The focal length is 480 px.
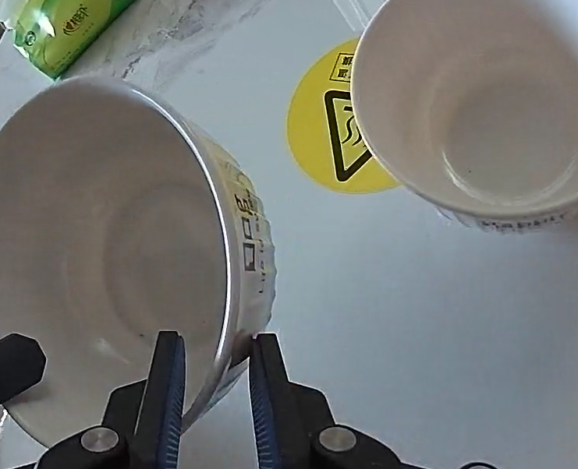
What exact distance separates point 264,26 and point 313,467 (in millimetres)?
284

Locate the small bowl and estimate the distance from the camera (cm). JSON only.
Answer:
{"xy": [100, 257], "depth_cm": 17.5}

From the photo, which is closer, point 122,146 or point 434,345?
point 122,146

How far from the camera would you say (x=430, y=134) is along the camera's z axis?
0.671ft

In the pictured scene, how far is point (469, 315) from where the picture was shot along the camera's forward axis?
0.617 feet

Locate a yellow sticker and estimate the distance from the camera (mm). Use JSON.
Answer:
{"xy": [325, 131], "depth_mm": 250}

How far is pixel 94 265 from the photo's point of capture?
174 mm

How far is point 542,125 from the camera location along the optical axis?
0.194 meters

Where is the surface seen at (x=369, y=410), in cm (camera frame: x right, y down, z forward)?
(3.6, 7.5, 19.4)

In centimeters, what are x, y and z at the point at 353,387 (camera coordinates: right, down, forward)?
(2.9, 6.6, 20.1)

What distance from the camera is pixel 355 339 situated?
20.8cm

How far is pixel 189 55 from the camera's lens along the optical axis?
12.86 inches

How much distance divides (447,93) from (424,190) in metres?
0.077

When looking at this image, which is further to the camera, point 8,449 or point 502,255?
point 8,449

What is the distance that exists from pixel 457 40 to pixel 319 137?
9.2 cm

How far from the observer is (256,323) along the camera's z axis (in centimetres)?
12.2

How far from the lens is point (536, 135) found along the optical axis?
0.194 meters

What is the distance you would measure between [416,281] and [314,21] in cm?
17.3

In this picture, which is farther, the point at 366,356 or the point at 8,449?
the point at 8,449
